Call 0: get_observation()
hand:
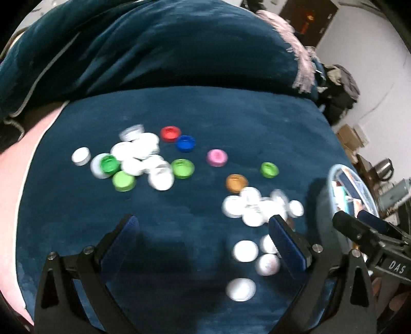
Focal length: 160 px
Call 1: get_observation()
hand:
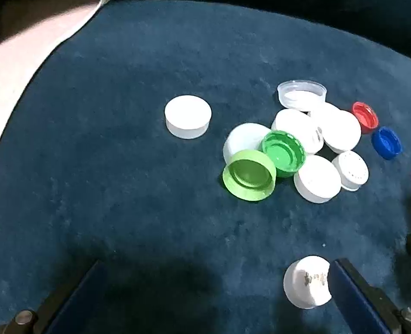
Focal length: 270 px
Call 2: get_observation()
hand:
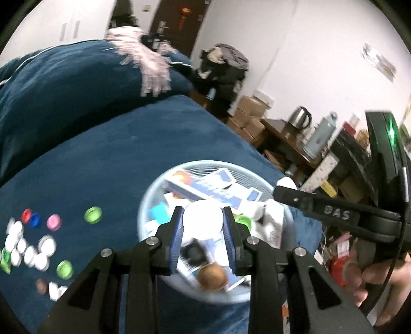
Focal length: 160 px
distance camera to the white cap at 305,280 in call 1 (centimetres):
12.8
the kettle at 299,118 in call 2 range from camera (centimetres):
113.8
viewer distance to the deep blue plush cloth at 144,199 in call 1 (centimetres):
15.1
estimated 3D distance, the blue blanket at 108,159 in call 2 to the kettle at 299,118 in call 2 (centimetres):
139.3
